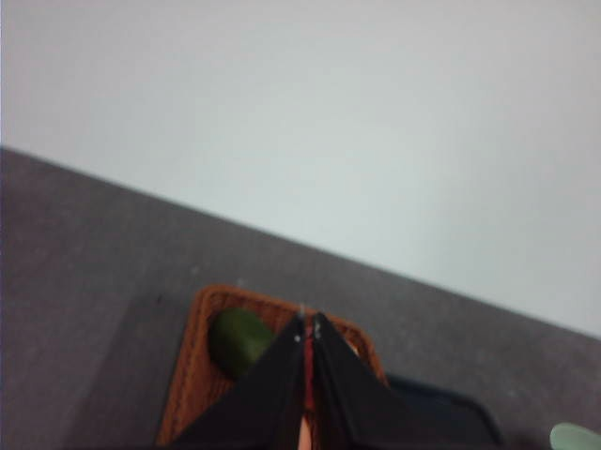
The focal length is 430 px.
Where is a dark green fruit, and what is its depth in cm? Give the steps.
Location: (239, 341)
Endpoints: (213, 361), (257, 317)
Size in the image = √((257 − 213)² + (361 − 317)²) = 62 px
Actual size ≈ 5.8 cm
Depth = focal length × actual size ÷ size in the image = 430 × 5.8 ÷ 62 = 40.2 cm
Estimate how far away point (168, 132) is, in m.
0.695
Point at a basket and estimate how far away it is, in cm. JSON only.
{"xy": [192, 380], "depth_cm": 32.7}
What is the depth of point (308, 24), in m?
0.652
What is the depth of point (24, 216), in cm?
53.3
